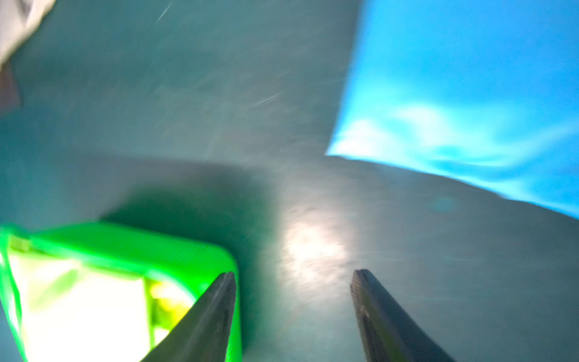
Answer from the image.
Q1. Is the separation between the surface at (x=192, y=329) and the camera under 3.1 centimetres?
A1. Nope.

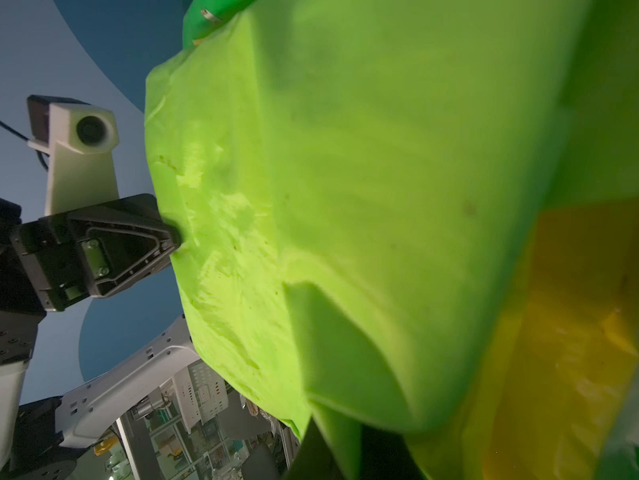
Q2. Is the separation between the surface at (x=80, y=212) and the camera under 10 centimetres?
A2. Nope.

